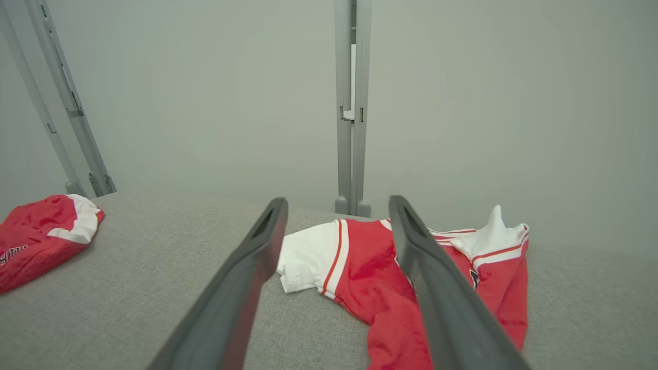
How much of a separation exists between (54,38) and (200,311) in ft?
4.249

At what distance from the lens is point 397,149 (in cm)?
64.3

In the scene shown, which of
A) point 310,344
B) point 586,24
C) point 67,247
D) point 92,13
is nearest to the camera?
point 310,344

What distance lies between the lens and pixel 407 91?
58.5 cm

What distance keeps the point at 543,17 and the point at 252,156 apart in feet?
2.496

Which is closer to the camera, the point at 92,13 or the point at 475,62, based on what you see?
the point at 475,62

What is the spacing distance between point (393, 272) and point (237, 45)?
68.3 cm

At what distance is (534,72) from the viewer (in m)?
0.499

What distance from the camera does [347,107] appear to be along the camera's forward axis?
649 millimetres

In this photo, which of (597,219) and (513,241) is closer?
(513,241)

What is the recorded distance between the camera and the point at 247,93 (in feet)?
2.335

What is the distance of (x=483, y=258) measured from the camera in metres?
0.279

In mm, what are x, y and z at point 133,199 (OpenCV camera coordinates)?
(-402, 32, 512)

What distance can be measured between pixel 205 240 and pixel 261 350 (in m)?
0.195

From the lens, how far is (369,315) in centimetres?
23.1

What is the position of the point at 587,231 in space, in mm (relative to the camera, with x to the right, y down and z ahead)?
(616, 114, 583)

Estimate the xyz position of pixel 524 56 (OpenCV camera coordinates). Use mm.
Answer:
(389, -255, 495)

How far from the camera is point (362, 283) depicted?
0.265 meters

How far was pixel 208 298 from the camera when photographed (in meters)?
0.064

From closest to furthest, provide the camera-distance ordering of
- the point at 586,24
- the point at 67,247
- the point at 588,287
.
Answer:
the point at 588,287 < the point at 67,247 < the point at 586,24

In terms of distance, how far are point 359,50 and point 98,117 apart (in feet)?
3.272

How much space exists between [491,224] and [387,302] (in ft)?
0.636

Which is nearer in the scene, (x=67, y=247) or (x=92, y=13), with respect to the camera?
(x=67, y=247)
